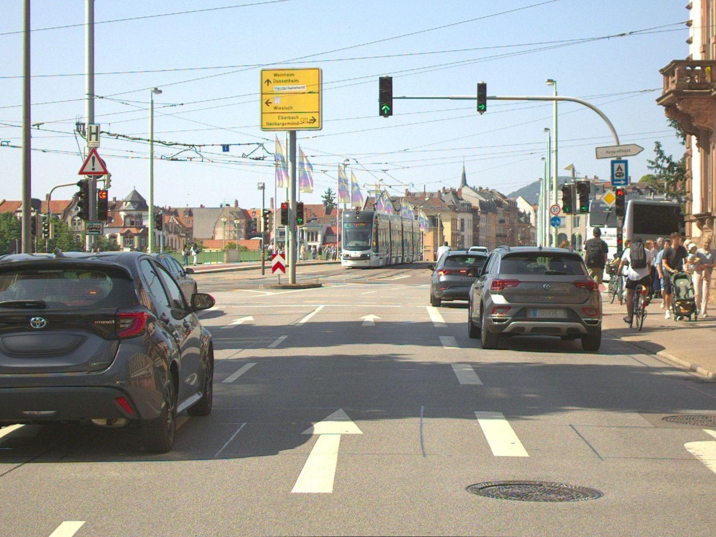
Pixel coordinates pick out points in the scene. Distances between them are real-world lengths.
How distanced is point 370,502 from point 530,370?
10.2 meters

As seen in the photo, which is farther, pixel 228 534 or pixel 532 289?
pixel 532 289

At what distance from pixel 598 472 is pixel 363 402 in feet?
15.9

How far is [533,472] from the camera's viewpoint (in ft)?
33.0

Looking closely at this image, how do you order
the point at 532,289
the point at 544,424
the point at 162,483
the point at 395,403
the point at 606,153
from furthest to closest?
1. the point at 606,153
2. the point at 532,289
3. the point at 395,403
4. the point at 544,424
5. the point at 162,483

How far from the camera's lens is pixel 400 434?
40.0 ft

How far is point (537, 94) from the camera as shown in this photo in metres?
44.1

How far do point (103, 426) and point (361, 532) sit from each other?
3.02 meters

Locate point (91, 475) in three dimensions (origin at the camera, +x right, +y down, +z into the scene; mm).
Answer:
(-1741, 1342, 10024)

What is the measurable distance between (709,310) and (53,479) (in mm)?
24679

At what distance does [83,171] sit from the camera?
134ft

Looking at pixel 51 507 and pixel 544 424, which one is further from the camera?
pixel 544 424

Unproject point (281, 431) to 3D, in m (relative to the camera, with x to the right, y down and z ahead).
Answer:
(-0.62, 1.32, 12.49)

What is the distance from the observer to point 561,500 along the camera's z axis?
924 centimetres

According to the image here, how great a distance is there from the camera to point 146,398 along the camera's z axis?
33.8 ft

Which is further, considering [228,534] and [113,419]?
[113,419]

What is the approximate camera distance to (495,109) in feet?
144

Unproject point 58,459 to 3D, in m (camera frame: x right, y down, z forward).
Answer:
(-2.11, 1.34, 10.82)

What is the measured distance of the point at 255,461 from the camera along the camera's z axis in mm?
10564

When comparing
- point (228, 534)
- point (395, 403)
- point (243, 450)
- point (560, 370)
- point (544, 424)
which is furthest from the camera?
point (560, 370)

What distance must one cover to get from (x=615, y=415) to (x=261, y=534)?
6.49 metres

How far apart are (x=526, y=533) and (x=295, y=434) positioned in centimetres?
437

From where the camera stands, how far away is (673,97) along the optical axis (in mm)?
41629
